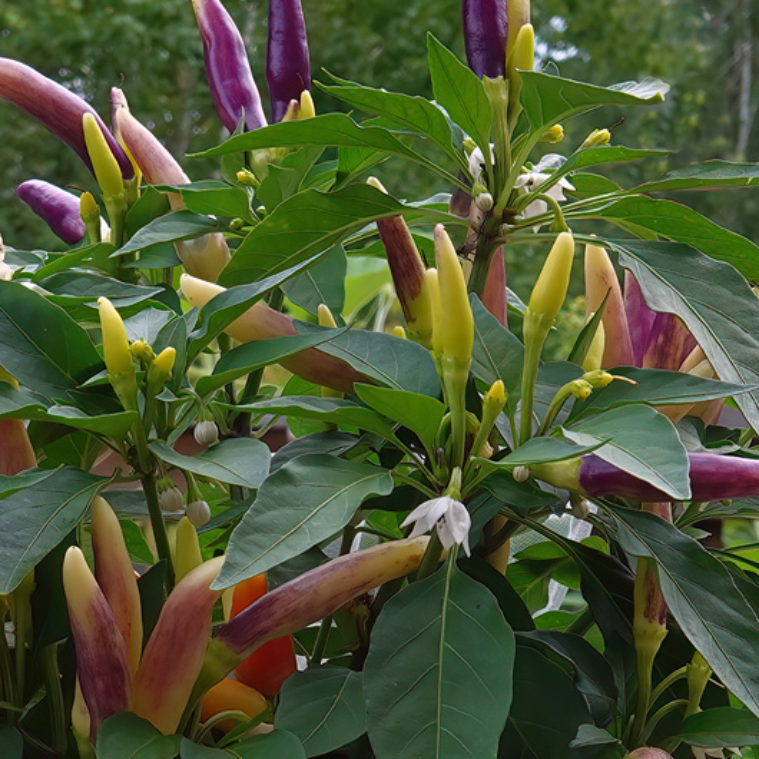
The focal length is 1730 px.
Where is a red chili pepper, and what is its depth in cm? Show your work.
Position in the image: (267, 653)
Edge pixels: (248, 580), (274, 695)
Apparent size = sqrt((274 - 248)^2 + (695 - 580)^2) = 118 px
Actual size ≈ 2.7 cm
Distance from the camera = focal length * actual size / apparent size = 1730 * 2.7 / 118 = 39.6 cm
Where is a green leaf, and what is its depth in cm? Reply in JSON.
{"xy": [715, 247], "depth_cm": 40.5}
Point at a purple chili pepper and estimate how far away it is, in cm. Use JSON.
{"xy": [701, 479], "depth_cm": 36.7}
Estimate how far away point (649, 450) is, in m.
0.34
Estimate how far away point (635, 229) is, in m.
0.42
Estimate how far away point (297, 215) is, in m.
0.39
